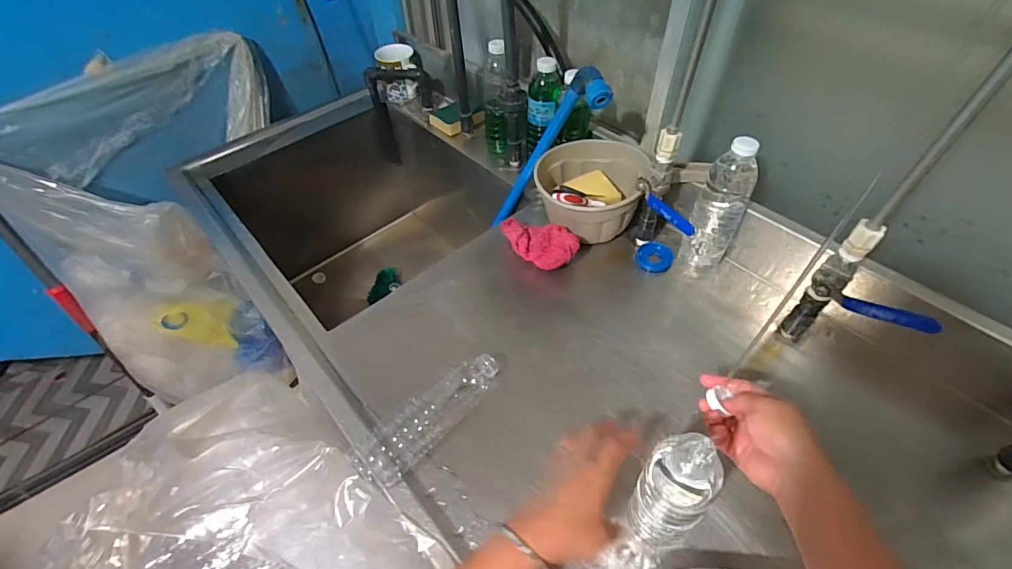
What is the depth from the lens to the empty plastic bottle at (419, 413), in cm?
55.6
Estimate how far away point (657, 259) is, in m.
0.719
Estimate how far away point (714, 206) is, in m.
0.616
